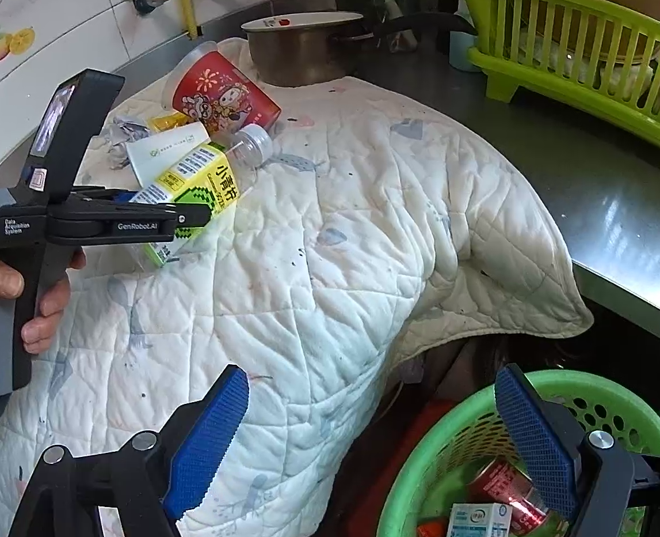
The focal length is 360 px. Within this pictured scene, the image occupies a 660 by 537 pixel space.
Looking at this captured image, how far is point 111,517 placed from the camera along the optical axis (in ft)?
0.51

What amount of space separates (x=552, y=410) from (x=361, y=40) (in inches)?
19.69

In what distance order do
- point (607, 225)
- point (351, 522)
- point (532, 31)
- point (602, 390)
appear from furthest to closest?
point (351, 522), point (532, 31), point (607, 225), point (602, 390)

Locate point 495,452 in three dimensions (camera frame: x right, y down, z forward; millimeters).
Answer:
(200, 230, 362)

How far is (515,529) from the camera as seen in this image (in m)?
0.29

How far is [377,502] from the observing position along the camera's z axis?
0.40 meters

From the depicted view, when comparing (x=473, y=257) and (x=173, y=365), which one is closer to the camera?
(x=173, y=365)

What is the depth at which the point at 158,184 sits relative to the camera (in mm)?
262

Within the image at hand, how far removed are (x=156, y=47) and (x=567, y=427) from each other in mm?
665

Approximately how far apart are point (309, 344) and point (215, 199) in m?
0.16

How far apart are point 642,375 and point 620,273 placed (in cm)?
15.8

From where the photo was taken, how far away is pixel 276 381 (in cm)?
20.4

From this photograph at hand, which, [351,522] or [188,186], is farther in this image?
[351,522]

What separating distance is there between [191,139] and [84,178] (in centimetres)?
26.8

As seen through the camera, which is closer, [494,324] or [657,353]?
[657,353]

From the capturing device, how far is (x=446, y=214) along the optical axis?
26.7 centimetres

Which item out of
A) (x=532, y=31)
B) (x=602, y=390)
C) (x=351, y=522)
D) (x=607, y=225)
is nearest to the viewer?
(x=602, y=390)

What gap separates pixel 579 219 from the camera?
250 millimetres

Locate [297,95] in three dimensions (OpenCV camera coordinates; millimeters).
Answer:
(-49, -236, 445)

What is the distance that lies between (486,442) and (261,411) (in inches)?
10.59

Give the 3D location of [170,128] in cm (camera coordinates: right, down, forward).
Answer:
(-19.3, -16.4, 36.5)

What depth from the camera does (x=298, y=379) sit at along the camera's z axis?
0.21 metres

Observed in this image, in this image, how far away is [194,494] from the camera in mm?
74
